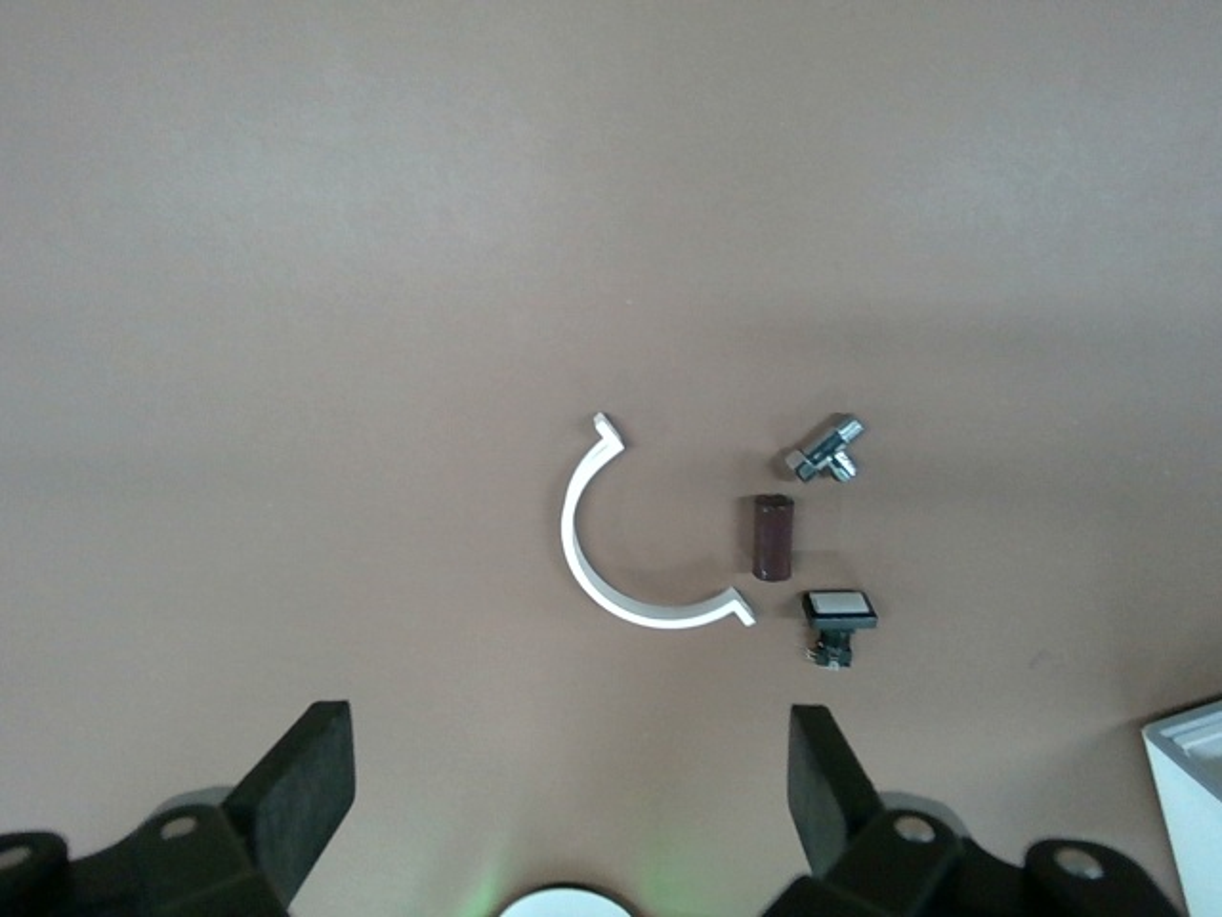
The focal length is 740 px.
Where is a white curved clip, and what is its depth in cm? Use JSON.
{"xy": [728, 602], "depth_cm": 57.3}
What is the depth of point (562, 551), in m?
0.58
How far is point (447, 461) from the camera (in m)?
0.56
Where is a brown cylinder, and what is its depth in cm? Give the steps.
Position in the image: (774, 507)
Edges: (772, 580), (774, 494)
Apparent span = √((774 - 772)² + (580 - 494)²) = 86 px
Physical span ≈ 6.5 cm
Distance = focal length · physical span / apparent span = 740 · 6.5 / 86 = 55.9 cm
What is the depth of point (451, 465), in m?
0.56
